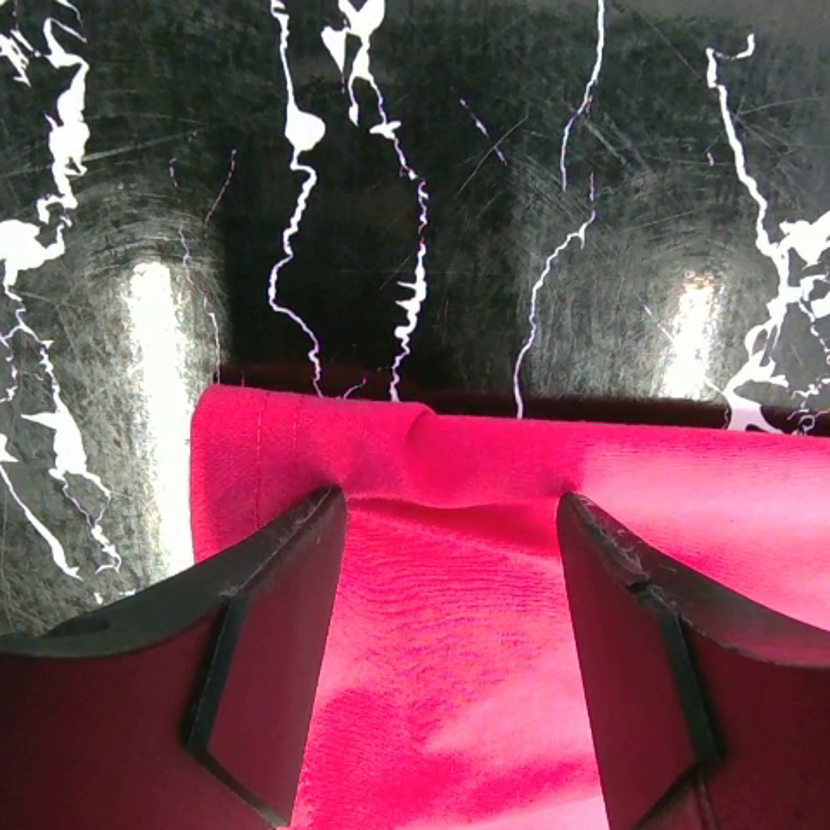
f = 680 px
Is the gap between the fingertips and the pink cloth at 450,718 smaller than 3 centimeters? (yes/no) no
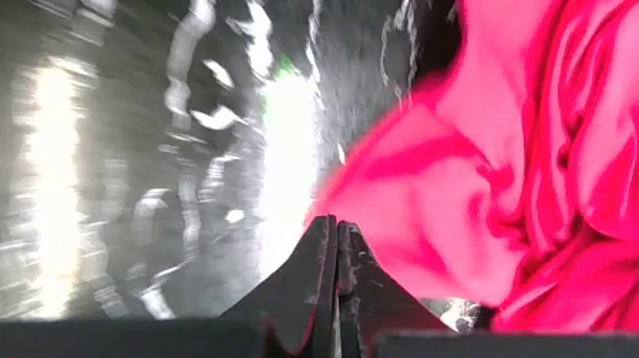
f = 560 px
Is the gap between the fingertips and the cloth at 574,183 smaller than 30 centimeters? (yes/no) yes
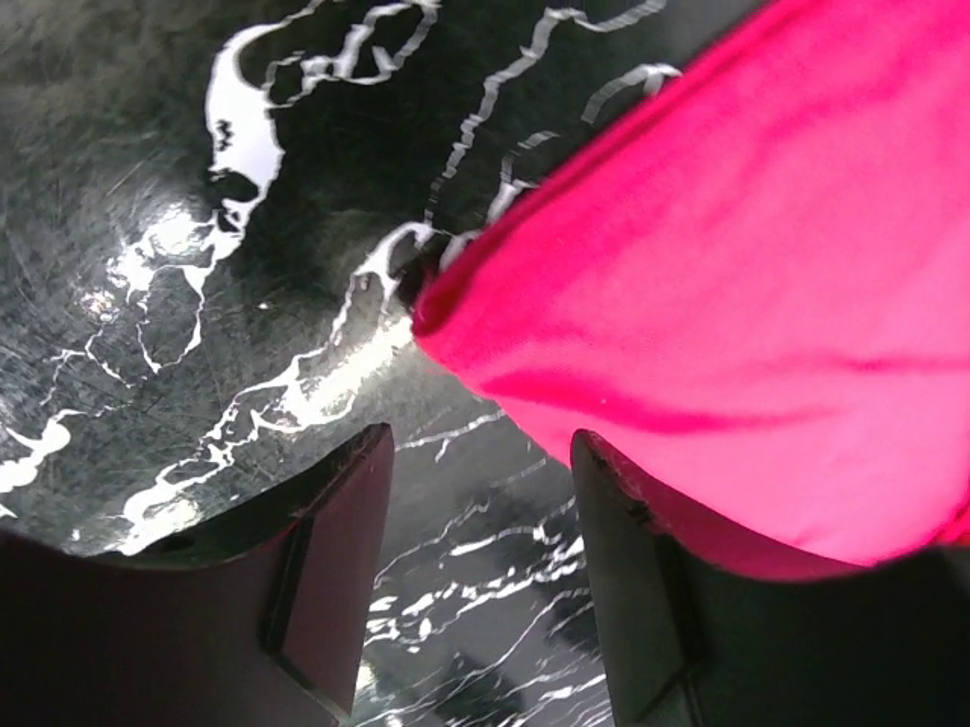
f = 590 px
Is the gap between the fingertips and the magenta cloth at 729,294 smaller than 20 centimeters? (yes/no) yes
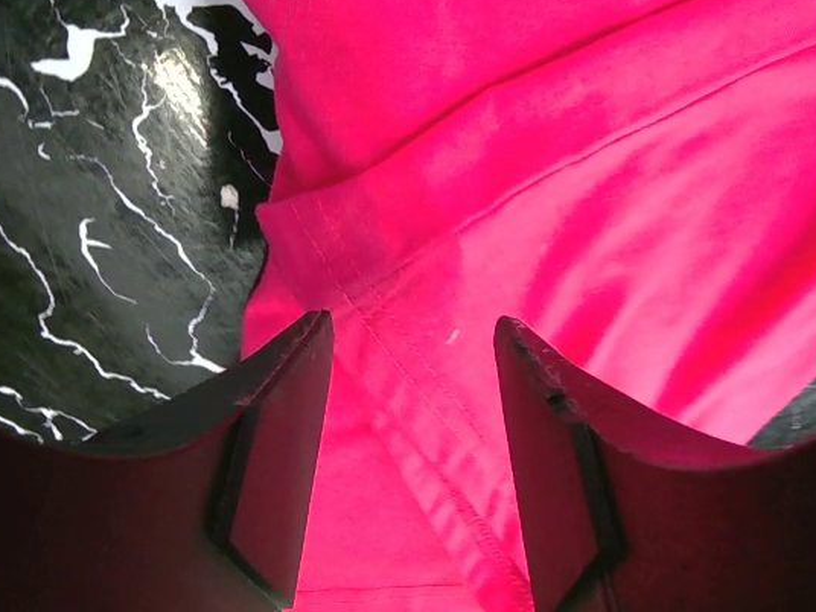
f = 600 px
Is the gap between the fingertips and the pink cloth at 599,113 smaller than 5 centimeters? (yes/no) no
